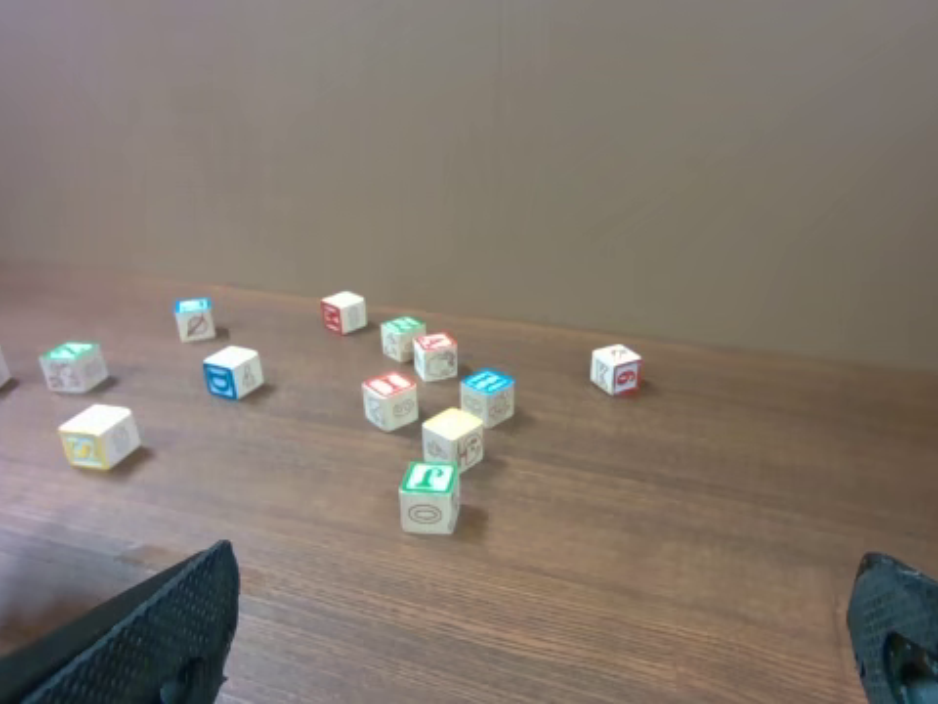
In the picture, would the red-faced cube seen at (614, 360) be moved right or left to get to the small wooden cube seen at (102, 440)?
left
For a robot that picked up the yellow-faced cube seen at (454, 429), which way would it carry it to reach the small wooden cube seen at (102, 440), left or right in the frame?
left
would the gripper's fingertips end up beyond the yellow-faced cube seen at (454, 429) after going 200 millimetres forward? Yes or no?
no
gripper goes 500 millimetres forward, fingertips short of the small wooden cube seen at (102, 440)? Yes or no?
no
